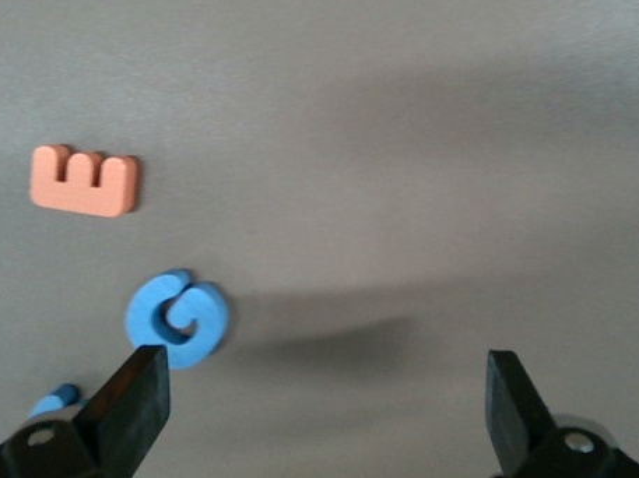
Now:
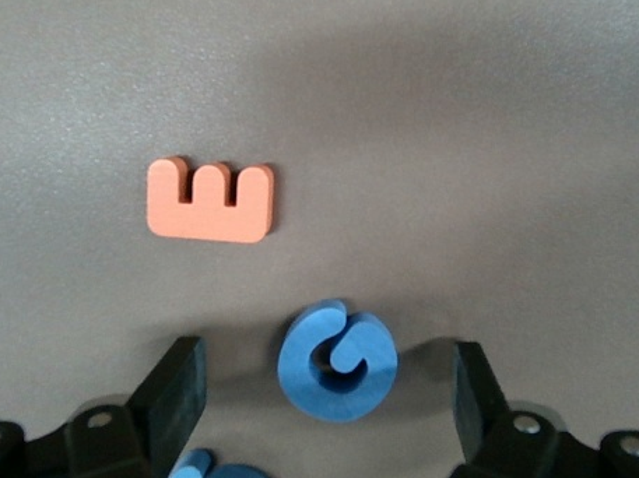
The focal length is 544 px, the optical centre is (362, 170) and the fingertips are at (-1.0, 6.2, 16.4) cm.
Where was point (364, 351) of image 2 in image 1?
[194, 312]
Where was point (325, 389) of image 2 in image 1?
[162, 339]
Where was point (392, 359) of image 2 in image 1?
[219, 321]
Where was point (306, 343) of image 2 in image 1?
[148, 301]
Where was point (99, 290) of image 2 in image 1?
out of view
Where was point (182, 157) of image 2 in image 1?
[65, 145]
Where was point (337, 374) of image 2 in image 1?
[172, 328]
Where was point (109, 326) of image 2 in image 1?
[0, 277]
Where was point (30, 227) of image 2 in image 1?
out of view
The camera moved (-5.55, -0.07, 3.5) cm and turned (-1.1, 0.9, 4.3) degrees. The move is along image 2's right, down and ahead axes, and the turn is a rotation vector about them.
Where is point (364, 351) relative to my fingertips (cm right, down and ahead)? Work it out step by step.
Match in image 1: (194, 312)
Lens distortion: small
Corrected for the turn = (194, 312) rotated by (1.1, -0.9, -4.3) degrees = (196, 314)
Disparity in x = 196 − 364 = -168 px
Pixels from centre = 196 − 362 = -166 px
Depth = (focal length × move right − pixels from centre × move ahead) / disparity = (544 × (-5.55) − (-166) × 3.5) / (-168) = (-3019.2 − (-581)) / (-168) = -2438.2 / (-168) = 14.5 cm
Right of the camera = (x − centre x) × depth / focal length = (364 − 362) × 14.5 / 544 = 0.1 cm
Down from the camera = (y − centre y) × depth / focal length = (351 − 170) × 14.5 / 544 = 4.8 cm
Offset = (right, down, depth) − fingertips = (0.1, 4.8, 14.5) − (-1.0, 6.2, 16.4) = (1.1, -1.4, -1.9) cm
Would the fingertips close on that exact spot? maybe
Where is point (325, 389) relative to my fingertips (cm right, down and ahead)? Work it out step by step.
Match in image 1: (162, 339)
Lens distortion: small
Corrected for the turn = (162, 339) rotated by (1.1, -0.9, -4.3) degrees = (166, 343)
Disparity in x = 166 − 325 = -159 px
Pixels from centre = 166 − 362 = -196 px
Depth = (focal length × move right − pixels from centre × move ahead) / disparity = (544 × (-5.55) − (-196) × 3.5) / (-159) = (-3019.2 − (-686)) / (-159) = -2333.2 / (-159) = 14.7 cm
Right of the camera = (x − centre x) × depth / focal length = (325 − 362) × 14.7 / 544 = -1.0 cm
Down from the camera = (y − centre y) × depth / focal length = (389 − 170) × 14.7 / 544 = 5.9 cm
Offset = (right, down, depth) − fingertips = (-1.0, 5.9, 14.7) − (-1.0, 6.2, 16.4) = (0.0, -0.3, -1.7) cm
Would the fingertips close on that exact spot? yes
